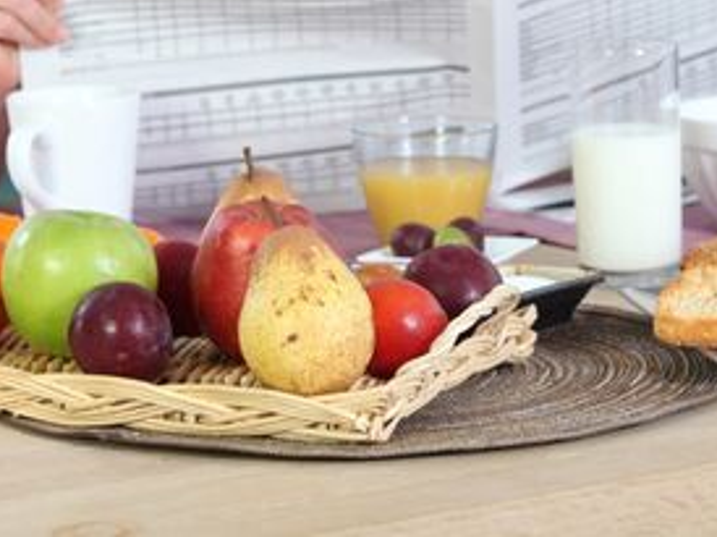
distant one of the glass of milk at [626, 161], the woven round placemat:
glass of milk
